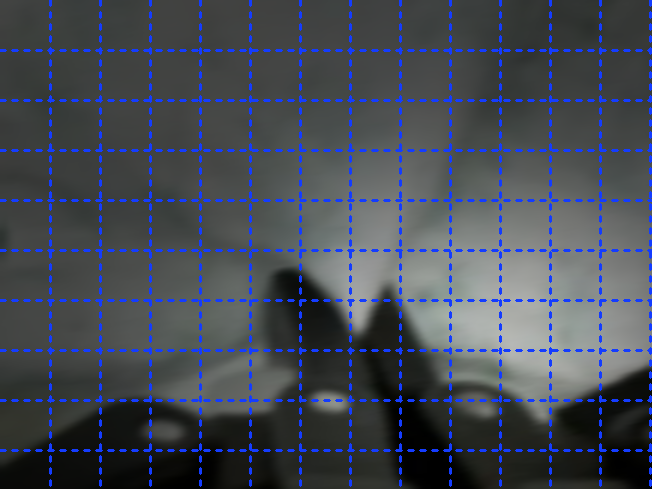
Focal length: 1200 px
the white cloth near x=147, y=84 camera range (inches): 6.6
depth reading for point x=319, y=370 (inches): 5.5
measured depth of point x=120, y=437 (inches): 4.6
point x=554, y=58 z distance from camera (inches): 7.3
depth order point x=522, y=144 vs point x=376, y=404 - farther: point x=522, y=144
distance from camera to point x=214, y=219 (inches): 6.6
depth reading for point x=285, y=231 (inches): 6.5
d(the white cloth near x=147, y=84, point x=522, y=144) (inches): 2.2
